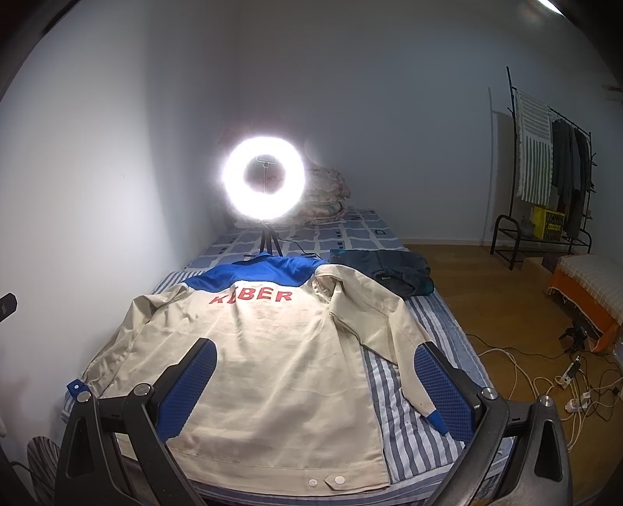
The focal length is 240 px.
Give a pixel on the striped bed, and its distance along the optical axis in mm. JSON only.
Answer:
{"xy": [403, 425], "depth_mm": 322}

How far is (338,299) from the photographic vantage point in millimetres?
627

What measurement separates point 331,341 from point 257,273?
389 millimetres

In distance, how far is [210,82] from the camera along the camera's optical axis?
106.9cm

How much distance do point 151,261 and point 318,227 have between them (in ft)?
3.10

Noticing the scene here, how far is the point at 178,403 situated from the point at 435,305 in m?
0.70

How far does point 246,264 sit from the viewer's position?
872mm

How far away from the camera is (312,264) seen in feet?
2.53

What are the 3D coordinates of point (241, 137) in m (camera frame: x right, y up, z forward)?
(-0.521, 1.066, 1.663)

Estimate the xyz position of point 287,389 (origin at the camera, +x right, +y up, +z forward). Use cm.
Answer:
(-3.6, -21.7, 40.8)

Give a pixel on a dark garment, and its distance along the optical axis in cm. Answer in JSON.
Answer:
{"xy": [393, 269], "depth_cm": 70.1}

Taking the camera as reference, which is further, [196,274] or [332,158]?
[332,158]

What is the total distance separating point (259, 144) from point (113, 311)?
0.77 metres

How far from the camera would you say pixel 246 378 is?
0.43 m

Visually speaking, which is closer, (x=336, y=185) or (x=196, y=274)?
(x=196, y=274)

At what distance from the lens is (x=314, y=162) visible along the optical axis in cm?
183.4

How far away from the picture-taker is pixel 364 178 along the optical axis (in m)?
1.88

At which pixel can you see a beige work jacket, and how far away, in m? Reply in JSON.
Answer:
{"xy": [269, 362], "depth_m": 0.473}

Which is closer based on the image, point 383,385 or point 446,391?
point 446,391

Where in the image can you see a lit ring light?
(265,179)

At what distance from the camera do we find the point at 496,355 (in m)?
0.82
